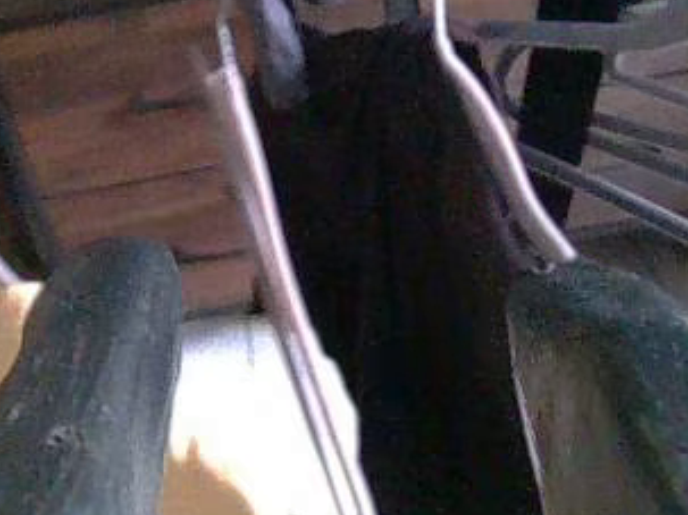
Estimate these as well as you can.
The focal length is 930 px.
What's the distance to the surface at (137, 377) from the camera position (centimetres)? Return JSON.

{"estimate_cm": 7.5}

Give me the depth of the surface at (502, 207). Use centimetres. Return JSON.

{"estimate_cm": 35.3}

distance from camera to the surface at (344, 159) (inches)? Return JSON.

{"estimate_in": 16.5}

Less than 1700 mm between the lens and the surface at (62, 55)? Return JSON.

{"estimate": true}

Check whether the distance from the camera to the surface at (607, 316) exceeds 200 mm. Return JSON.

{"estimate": false}

